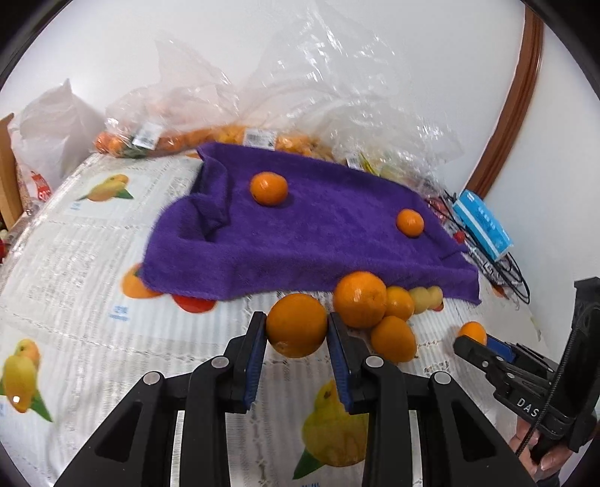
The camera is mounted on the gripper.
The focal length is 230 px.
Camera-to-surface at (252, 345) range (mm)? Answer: 85
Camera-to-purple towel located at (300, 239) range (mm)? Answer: 228
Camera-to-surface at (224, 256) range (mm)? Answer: 147
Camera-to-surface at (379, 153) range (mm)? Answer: 336
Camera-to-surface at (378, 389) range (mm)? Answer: 63
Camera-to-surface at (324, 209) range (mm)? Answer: 281
